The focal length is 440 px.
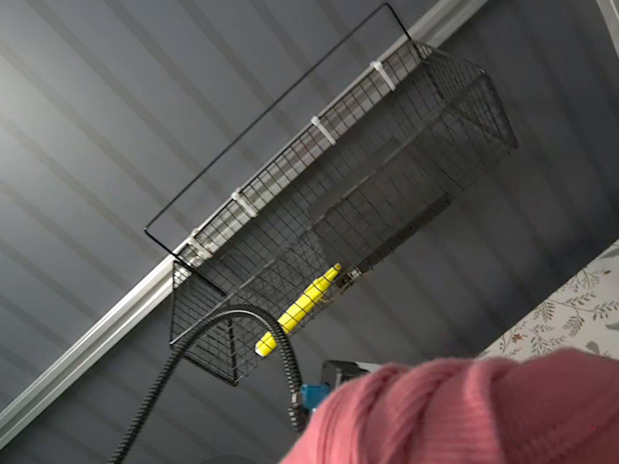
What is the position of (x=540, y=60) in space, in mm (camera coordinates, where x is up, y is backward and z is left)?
(199, -520, -287)

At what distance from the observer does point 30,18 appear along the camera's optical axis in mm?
478

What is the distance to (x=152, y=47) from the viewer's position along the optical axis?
1.608 feet

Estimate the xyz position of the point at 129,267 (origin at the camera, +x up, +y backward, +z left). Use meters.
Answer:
(-0.042, -0.568, 0.217)

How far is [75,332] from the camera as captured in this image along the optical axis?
1.942 feet

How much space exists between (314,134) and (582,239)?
421 millimetres

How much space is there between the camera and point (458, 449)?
0.244 feet

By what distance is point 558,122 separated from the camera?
21.44 inches

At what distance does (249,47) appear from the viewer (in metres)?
0.49

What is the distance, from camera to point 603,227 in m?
0.59

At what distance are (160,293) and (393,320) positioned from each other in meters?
0.31

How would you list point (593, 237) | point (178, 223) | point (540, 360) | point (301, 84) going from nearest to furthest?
point (540, 360) → point (301, 84) → point (178, 223) → point (593, 237)

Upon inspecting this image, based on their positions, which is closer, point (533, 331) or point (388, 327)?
point (533, 331)

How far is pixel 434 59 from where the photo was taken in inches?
19.36

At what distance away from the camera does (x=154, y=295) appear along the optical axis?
1.856ft

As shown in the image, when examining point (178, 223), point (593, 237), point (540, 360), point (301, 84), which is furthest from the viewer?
point (593, 237)

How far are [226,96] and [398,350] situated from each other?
401mm

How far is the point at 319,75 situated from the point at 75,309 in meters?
0.40

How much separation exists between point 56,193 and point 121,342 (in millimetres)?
192

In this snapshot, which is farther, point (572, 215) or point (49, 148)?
point (572, 215)

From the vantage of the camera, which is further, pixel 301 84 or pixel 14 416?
pixel 14 416

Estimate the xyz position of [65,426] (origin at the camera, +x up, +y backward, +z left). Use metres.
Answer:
(-0.252, -0.636, 0.330)

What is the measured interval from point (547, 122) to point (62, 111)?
572mm
